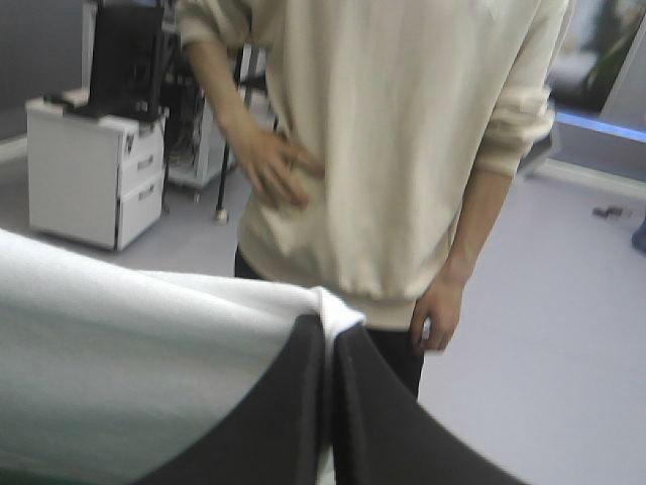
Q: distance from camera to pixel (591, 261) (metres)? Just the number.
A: 3.225
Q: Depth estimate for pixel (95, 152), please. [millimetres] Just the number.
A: 1954
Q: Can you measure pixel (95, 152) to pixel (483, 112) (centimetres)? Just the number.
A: 167.3
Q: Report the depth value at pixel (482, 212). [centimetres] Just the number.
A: 77.6
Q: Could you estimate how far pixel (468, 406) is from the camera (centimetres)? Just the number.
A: 167.6
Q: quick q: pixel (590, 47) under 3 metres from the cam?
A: nope
